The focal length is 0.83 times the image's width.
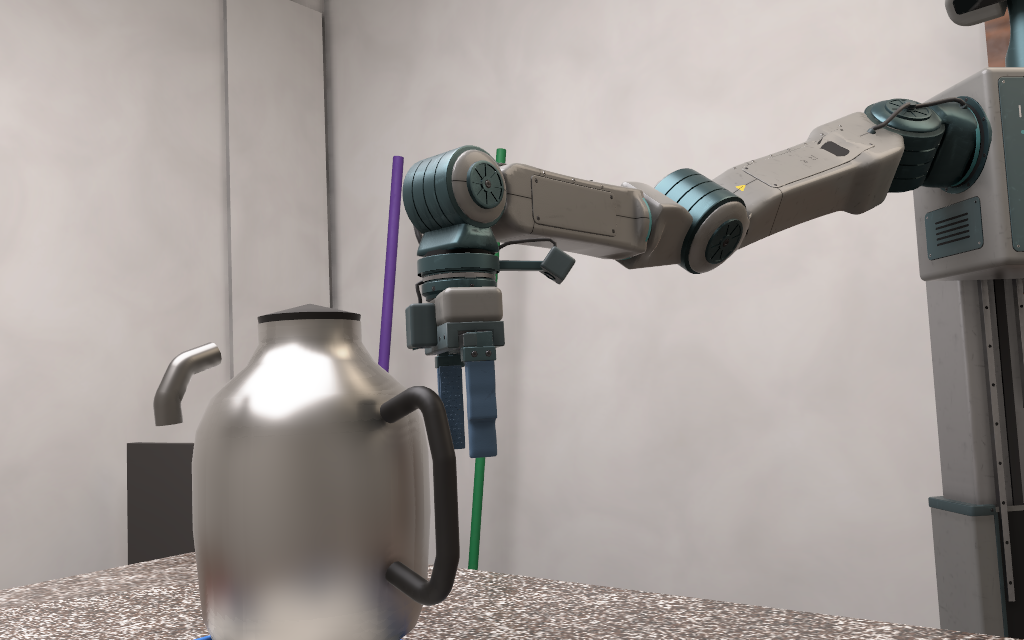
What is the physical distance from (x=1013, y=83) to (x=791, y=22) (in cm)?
113.2

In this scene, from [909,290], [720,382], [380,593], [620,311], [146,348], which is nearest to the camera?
[380,593]

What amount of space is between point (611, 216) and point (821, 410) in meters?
1.463

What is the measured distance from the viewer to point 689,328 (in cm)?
233.6

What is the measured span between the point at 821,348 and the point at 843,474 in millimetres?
309

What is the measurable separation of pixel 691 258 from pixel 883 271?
1282mm

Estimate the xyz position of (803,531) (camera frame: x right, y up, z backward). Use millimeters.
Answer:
(724, -525, -2127)

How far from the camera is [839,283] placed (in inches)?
82.40

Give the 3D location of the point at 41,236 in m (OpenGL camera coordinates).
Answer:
(-1.338, 0.238, -2.436)

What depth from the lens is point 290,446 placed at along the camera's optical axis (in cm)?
73.1

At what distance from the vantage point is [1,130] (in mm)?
2375

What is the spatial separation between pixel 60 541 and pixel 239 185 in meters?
1.257

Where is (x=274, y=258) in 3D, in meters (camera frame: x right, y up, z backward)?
(-0.842, 0.218, -3.037)

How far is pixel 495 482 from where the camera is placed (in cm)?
273.6

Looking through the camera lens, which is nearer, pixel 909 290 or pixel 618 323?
pixel 909 290

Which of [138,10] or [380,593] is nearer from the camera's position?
[380,593]

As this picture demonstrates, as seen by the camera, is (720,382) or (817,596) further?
(720,382)

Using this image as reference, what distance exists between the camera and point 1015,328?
4.411 feet

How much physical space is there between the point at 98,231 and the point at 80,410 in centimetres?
53.4

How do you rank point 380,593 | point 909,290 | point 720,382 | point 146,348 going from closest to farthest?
point 380,593 < point 909,290 < point 720,382 < point 146,348

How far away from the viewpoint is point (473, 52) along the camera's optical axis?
2.856m

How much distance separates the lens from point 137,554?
2380 millimetres

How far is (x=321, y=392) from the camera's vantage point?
0.755 m
